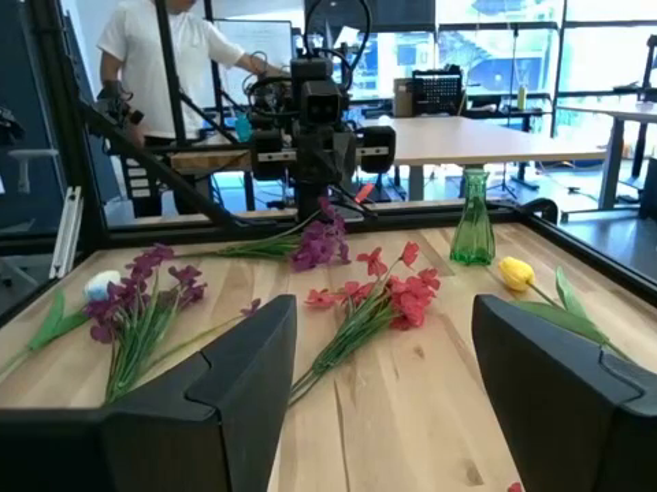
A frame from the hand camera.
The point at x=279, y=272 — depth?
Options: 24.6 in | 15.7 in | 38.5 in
24.6 in
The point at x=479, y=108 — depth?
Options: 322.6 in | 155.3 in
155.3 in
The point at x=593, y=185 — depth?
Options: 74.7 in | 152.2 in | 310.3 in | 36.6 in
152.2 in
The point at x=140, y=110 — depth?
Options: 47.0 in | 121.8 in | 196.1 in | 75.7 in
75.7 in
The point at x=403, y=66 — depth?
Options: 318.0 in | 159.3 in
159.3 in
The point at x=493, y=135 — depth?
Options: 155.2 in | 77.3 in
77.3 in
